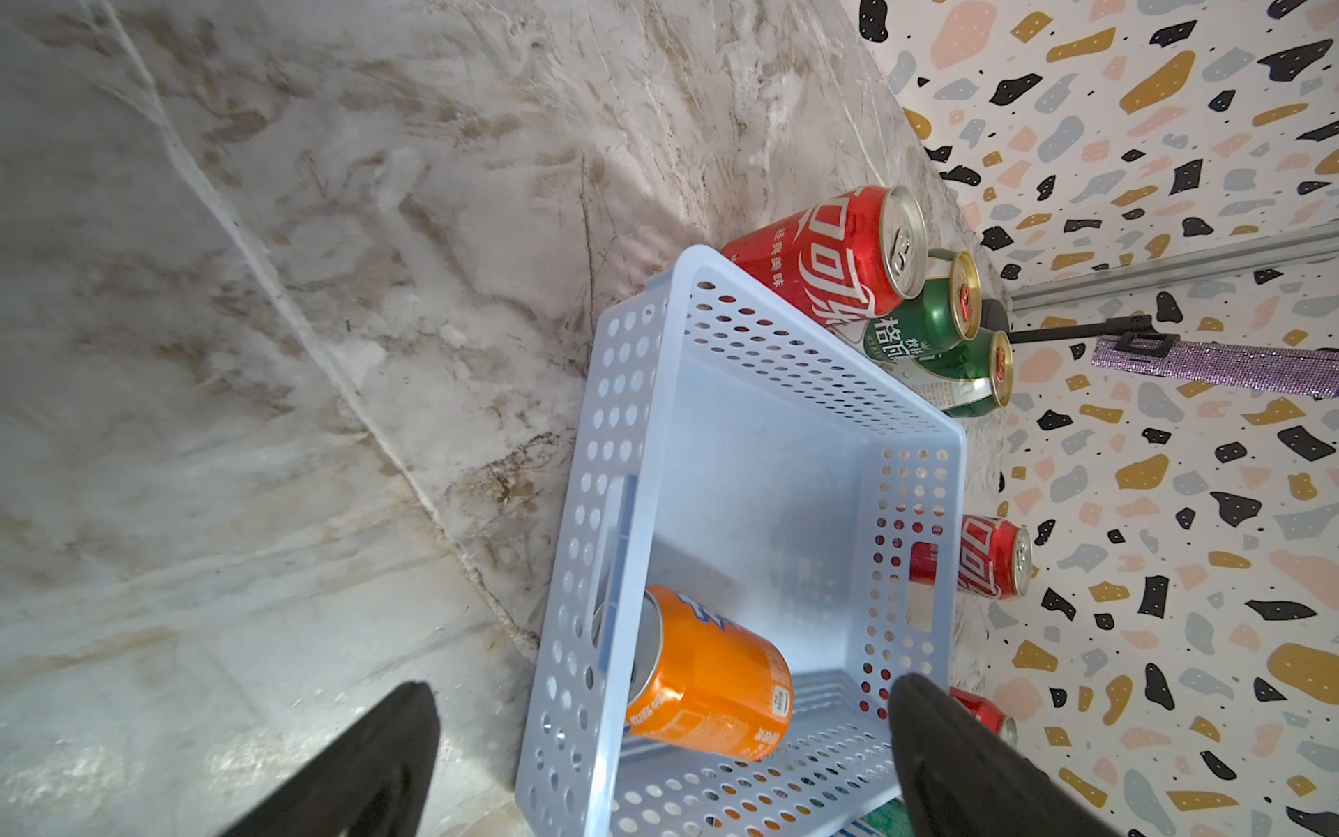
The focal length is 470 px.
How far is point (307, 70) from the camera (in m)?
0.174
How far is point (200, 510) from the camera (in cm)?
15.6
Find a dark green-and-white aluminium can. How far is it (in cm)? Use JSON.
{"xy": [964, 379], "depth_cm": 33.9}
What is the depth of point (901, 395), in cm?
30.6
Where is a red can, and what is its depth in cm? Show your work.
Location: (844, 257)
Endpoints: (811, 207), (859, 322)
Span in the image = √((859 − 811)² + (322 − 207)²) = 125 px
Real span ≈ 6.3 cm
Depth = focal length × real span ÷ span in the image = 470 × 6.3 ÷ 125 = 23.7 cm
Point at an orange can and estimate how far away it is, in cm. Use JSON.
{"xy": [713, 695], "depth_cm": 21.6}
